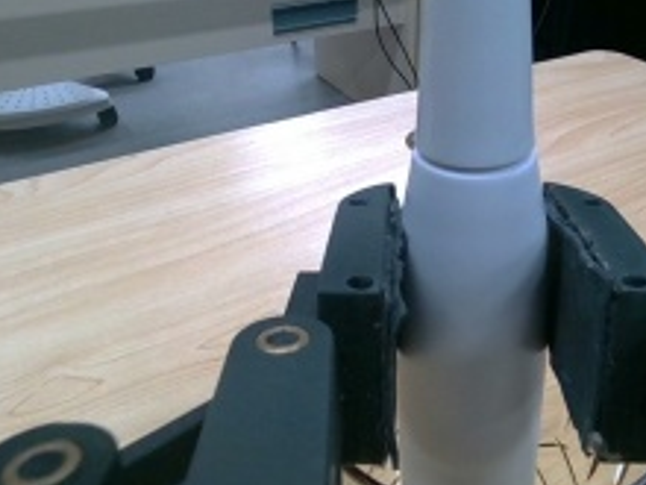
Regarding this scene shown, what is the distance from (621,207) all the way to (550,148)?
7.5 cm

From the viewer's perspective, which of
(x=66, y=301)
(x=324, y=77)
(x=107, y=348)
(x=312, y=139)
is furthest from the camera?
(x=324, y=77)

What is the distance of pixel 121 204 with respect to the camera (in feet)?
1.200

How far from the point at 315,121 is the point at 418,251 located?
1.191 ft

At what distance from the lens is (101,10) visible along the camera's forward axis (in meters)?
1.209

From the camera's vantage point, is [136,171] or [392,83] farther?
[392,83]

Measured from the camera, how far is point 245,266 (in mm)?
315

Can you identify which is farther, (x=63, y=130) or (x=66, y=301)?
(x=63, y=130)

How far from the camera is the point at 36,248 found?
0.335m

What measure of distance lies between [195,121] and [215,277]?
150.1 cm

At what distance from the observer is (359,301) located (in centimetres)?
7.5

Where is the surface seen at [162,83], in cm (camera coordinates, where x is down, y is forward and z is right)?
(-47.9, 196.1, -47.4)

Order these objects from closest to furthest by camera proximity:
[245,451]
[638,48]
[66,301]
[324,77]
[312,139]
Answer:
[245,451] < [66,301] < [312,139] < [638,48] < [324,77]

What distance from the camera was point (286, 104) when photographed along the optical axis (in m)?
1.826

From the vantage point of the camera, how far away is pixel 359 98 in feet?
5.924

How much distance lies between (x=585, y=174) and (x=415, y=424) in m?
0.311

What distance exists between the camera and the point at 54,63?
48.21 inches

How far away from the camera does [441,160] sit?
0.088 metres

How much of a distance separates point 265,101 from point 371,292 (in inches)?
71.68

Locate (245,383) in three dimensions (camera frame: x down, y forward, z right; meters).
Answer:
(0.014, 0.066, -0.007)

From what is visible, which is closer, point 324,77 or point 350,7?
point 350,7

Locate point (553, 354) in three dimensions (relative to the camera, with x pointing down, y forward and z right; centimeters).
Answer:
(1.7, 9.3, 3.5)

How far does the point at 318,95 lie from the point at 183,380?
5.544 feet
